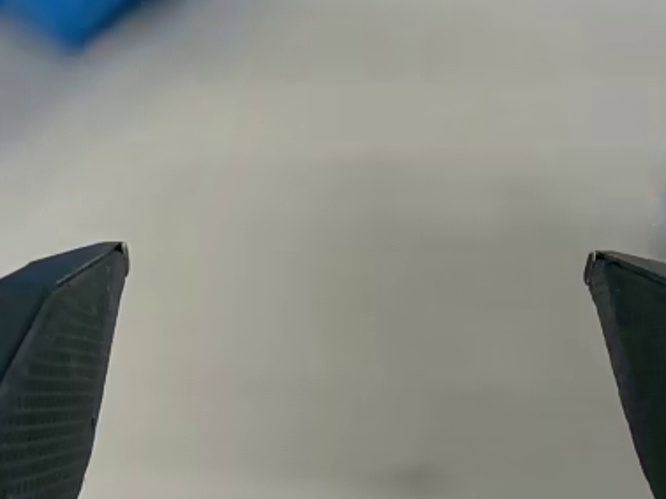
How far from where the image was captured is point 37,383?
0.07 metres

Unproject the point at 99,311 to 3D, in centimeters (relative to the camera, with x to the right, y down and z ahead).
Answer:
(-3.0, 0.8, 8.9)

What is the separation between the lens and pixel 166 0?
0.715ft

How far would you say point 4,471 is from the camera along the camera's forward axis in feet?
0.21

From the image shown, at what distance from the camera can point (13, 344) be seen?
2.58 inches

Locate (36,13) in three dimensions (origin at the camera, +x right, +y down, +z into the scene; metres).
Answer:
(-0.086, -0.069, 0.196)

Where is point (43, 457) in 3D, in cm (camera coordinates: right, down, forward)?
(-3.0, 2.1, 7.0)

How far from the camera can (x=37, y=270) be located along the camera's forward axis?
3.13 inches

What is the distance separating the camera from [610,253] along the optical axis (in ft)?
0.32

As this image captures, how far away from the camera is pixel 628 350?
0.09 meters

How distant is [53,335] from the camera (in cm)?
7.3

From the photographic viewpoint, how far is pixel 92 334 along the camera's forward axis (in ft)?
0.28

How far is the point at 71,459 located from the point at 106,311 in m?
0.02
